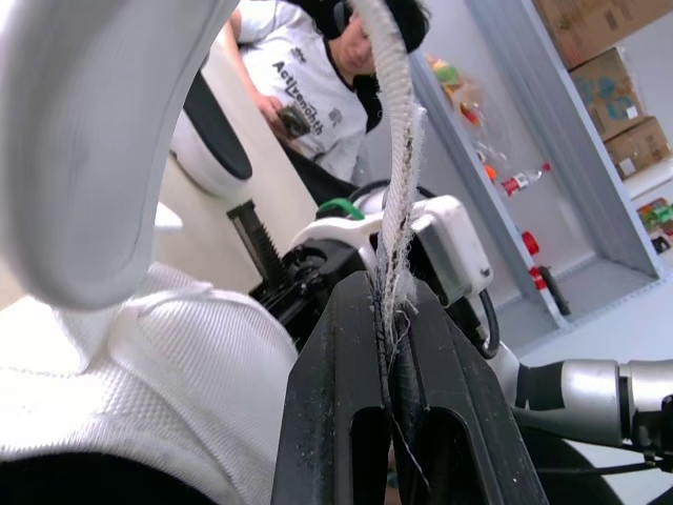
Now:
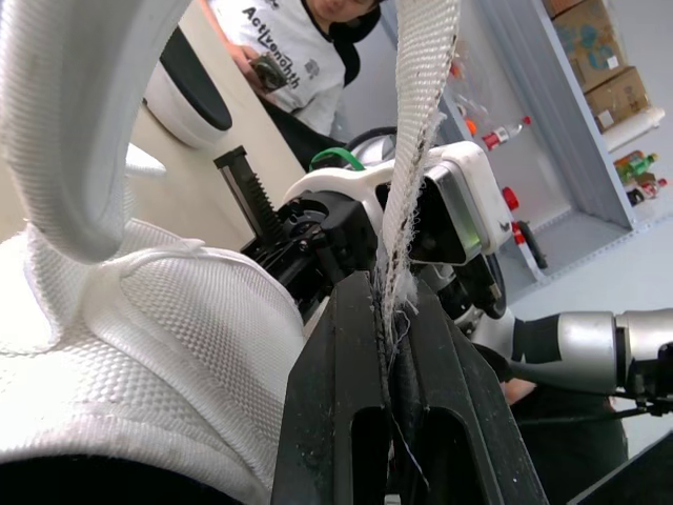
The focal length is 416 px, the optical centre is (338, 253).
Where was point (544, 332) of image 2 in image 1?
[547, 379]
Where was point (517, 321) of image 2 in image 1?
[522, 367]
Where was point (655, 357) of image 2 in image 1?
[659, 408]
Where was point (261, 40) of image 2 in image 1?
[288, 91]
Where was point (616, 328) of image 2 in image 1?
[619, 378]
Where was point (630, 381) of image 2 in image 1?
[635, 432]
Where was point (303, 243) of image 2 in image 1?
[303, 286]
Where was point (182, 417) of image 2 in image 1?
[176, 430]
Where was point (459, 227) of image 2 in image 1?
[440, 273]
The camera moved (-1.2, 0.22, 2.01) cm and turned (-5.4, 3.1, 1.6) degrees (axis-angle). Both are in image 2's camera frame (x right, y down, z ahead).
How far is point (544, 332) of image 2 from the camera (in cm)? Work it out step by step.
Same point in image 1: (547, 379)
Lens distortion: small
Without the rotation = (547, 379) rotated by (5.4, -3.1, -1.6) degrees = (518, 329)
Shift in x = 518 - 544 = -26 px
Pixels from centre = 518 - 338 = 180 px
Depth = (focal length × move right - pixels from centre × move ahead) / shift = (416 × (-1.2) - 180 × 2.01) / (-26) = (-499.2 - 361.8) / (-26) = -861 / (-26) = 33.1 cm
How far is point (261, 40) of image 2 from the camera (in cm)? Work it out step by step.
Same point in image 1: (288, 91)
Lens distortion: small
Without the rotation = (288, 91) rotated by (5.4, -3.1, -1.6) degrees = (257, 44)
Shift in x = 257 - 261 = -4 px, too small to triangulate
Depth by eye ≈ 101.9 cm
